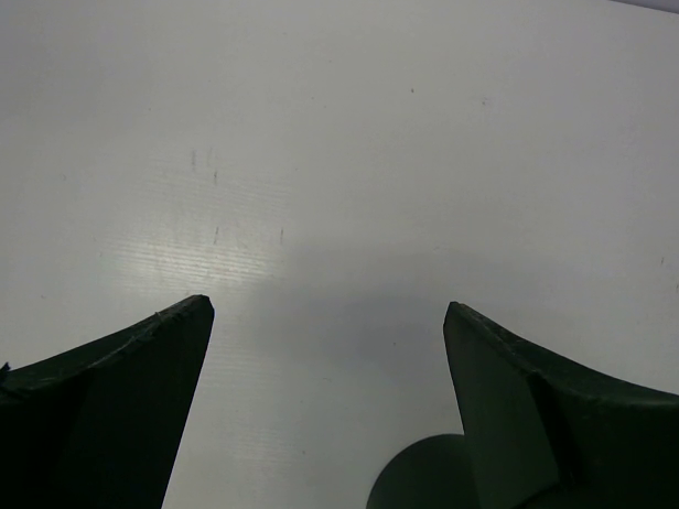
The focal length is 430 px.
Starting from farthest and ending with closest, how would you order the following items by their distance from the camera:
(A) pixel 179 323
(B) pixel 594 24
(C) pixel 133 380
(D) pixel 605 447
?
(B) pixel 594 24 → (A) pixel 179 323 → (C) pixel 133 380 → (D) pixel 605 447

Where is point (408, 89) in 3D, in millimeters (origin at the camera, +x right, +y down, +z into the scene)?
(73, -175, 459)

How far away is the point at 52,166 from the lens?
0.412 m

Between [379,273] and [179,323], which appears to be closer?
[179,323]

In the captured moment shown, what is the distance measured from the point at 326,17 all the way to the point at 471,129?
0.631 ft

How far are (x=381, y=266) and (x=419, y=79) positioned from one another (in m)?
0.203

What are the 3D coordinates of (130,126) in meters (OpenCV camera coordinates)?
(-0.204, -0.125, 0.422)

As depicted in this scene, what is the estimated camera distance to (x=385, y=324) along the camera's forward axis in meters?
0.448

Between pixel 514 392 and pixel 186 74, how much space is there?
442 mm

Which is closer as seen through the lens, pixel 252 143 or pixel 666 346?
pixel 252 143

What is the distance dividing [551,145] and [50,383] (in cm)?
51.5

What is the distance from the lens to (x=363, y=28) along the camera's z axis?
0.455 m

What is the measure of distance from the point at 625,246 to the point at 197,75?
0.500m

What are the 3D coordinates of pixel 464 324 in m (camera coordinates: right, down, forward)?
(0.036, 0.020, 0.125)

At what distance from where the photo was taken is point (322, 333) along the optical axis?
0.439 m

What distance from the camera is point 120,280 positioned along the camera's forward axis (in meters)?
0.417

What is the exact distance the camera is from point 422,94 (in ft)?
1.512

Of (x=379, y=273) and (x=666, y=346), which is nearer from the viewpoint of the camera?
(x=379, y=273)

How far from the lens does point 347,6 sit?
1.488 ft

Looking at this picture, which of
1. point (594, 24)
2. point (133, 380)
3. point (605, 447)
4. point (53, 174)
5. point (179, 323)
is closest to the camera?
point (605, 447)

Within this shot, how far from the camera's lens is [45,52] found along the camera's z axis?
1.360 feet

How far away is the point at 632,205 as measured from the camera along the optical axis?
48.8cm

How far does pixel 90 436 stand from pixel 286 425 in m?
0.377
